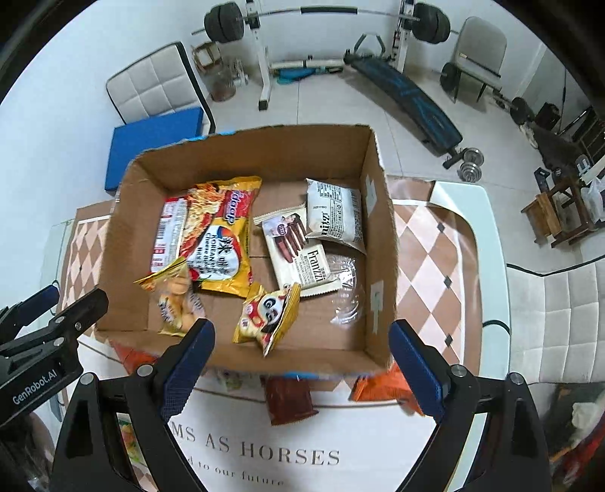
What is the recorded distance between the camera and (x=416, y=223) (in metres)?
0.312

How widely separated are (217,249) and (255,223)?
60mm

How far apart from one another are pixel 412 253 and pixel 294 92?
167.8 centimetres

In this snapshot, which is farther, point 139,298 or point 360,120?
point 360,120

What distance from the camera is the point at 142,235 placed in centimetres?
30.1

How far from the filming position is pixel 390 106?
1.326m

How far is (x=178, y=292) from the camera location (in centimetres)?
25.4

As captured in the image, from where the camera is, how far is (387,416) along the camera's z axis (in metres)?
0.245

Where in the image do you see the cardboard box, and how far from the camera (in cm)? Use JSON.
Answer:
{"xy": [380, 242], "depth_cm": 23.4}

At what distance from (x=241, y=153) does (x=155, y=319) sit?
0.277m

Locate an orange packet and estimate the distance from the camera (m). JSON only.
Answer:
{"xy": [382, 388], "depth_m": 0.240}

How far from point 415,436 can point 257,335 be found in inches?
10.69

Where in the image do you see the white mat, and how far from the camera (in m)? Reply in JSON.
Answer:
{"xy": [287, 454], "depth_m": 0.241}

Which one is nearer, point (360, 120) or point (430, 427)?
point (430, 427)

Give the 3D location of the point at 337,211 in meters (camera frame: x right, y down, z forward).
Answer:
(0.043, -0.055, 0.279)

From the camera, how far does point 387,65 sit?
1.177 metres

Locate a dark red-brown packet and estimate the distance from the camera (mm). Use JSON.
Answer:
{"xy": [289, 401], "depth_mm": 257}

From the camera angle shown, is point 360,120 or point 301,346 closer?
point 301,346

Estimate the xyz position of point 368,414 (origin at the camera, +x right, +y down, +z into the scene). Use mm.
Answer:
(89, 211, 249)

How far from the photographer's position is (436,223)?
0.310 metres

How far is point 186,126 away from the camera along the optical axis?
70.3 centimetres
